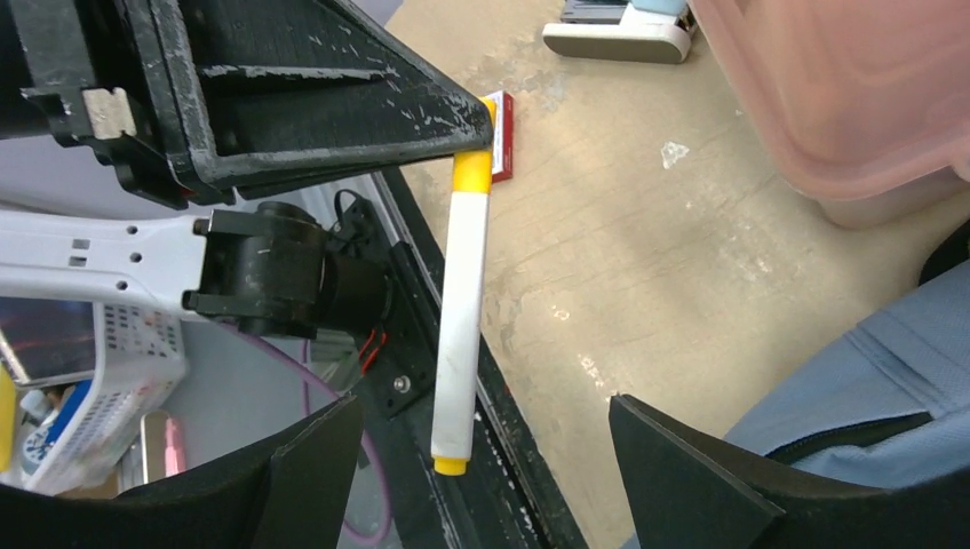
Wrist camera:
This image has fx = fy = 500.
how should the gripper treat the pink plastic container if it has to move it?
grip the rim gently, keep it level
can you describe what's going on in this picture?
a black gripper is holding a white stick-like marker with yellow ends above a worn beige surface. a pink plastic container and some blue-grey fabric are on the right, with a small red and white box near the gripper. on the left there's a white and black robot arm, a purple cable and a white basket filled with odds and ends.
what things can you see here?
white and yellow marker, pink container, white basket, robot arm parts, blue-grey fabric, small red and white box
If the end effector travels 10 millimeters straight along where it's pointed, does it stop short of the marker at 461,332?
Yes
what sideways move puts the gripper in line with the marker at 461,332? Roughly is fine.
8 millimeters to the left
